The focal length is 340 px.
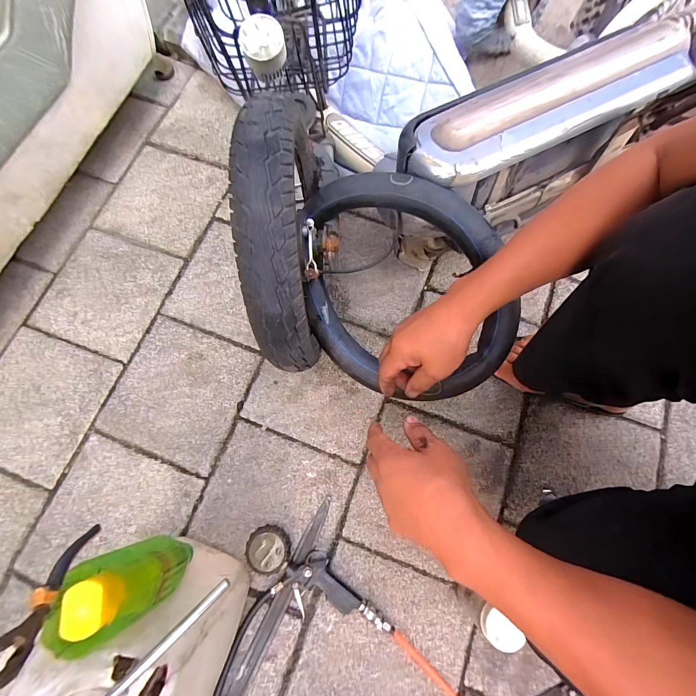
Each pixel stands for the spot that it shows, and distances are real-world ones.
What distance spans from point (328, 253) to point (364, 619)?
0.58m

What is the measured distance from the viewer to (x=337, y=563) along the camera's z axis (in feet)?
1.89

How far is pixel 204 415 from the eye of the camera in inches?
25.50

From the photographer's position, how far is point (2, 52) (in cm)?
52.7

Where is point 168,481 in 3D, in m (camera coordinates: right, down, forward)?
(-0.322, 0.239, 0.615)

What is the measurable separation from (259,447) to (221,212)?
52.4cm

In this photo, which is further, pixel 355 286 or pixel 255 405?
pixel 355 286

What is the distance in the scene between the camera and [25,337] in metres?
0.69

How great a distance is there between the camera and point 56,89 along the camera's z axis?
0.61 metres

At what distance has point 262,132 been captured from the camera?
33.6cm

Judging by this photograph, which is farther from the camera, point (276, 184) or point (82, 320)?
point (82, 320)

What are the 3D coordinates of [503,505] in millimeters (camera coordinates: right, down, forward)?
(270, 273, 596)

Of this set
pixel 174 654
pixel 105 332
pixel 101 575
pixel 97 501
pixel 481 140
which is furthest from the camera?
pixel 105 332

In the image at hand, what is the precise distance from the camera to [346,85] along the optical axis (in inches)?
30.66

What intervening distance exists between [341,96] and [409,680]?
114.6 cm

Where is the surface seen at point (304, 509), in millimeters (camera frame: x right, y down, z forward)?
(-75, 284, 602)

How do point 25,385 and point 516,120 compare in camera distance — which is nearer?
point 516,120

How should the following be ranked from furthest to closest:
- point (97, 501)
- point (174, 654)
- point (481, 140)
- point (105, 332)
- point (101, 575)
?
point (105, 332) > point (97, 501) > point (481, 140) > point (174, 654) > point (101, 575)

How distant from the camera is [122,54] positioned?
704 mm

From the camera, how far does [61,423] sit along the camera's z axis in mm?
641

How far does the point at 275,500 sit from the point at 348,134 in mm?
679

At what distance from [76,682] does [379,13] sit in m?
1.14

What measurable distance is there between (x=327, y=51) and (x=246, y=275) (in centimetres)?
59.5
